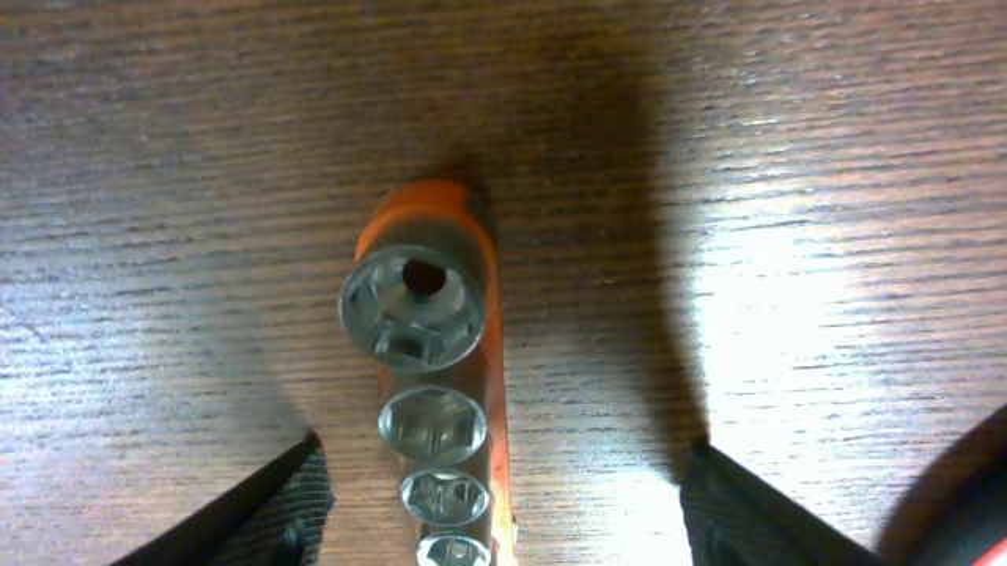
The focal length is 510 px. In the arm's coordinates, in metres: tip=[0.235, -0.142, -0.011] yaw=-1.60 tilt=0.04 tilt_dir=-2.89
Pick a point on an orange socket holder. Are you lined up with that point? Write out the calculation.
Orange socket holder: at (435, 198)
Going straight down, the gripper lands at: (497, 468)
Offset right in the picture ≈ -0.008 m
Offset up in the picture ≈ 0.054 m
Picture right, in the arm's axes = (cos(yaw), sin(yaw)) = (cos(-1.60), sin(-1.60)) = (-0.029, -1.000)
Picture up, in the arm's axes = (-sin(yaw), cos(yaw)) = (1.000, -0.029)
Move = offset right * picture right + offset up * picture up = -0.008 * (-0.029, -1.000) + 0.054 * (1.000, -0.029) = (0.054, 0.006) m
New position = tip + move = (0.235, -0.142) + (0.054, 0.006) = (0.289, -0.136) m
Distance to move = sqrt(0.054^2 + 0.006^2) = 0.054 m
Lined up (within 0.02 m)? 0.054 >= 0.02, so no
